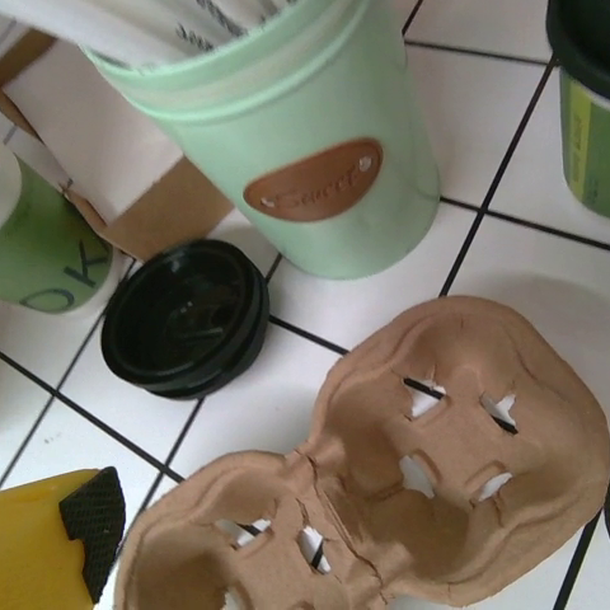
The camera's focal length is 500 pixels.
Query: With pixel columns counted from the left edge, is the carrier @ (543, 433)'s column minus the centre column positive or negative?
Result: Positive
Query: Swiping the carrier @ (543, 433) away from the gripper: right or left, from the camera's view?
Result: Right
